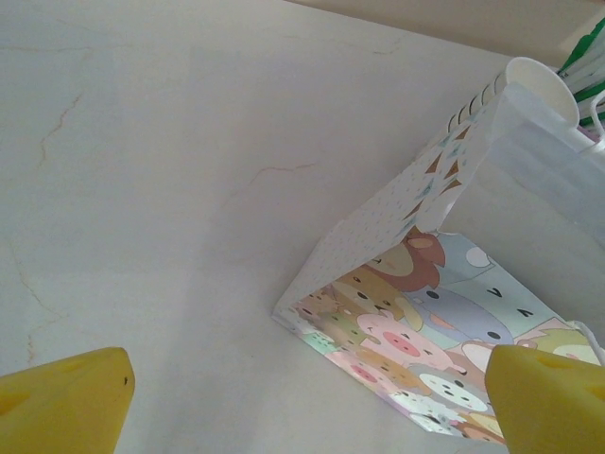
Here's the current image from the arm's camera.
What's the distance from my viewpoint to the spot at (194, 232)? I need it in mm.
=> 384 mm
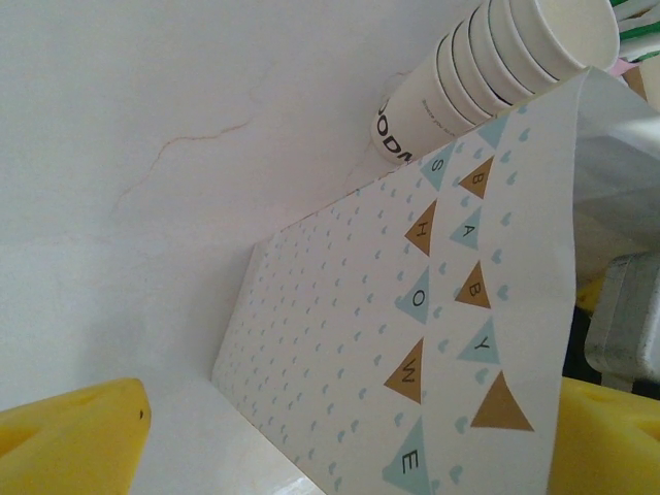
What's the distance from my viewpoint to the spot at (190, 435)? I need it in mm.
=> 283 mm
